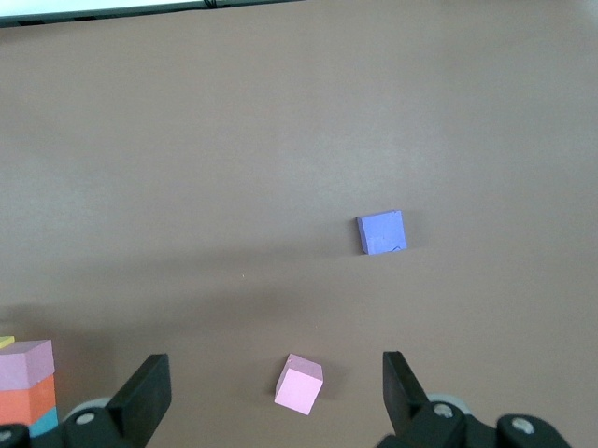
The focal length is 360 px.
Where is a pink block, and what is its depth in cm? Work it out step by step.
Pixel: (302, 377)
Edges: (290, 408), (309, 360)
Size in pixels = sqrt((309 - 290)^2 + (408 - 360)^2) = 52 px
Real size ≈ 7.9 cm
Depth = focal length * real size / size in pixels = 360 * 7.9 / 52 = 54.7 cm
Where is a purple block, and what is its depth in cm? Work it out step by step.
Pixel: (380, 229)
Edges: (361, 236), (403, 228)
Size in pixels = sqrt((403 - 361)^2 + (236 - 228)^2) = 43 px
Real size ≈ 6.5 cm
Depth = focal length * real size / size in pixels = 360 * 6.5 / 43 = 54.4 cm
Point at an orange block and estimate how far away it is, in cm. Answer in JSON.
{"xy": [21, 406], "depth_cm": 57.6}
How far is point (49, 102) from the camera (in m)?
0.61
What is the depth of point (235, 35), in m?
0.60
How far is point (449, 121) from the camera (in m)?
0.60
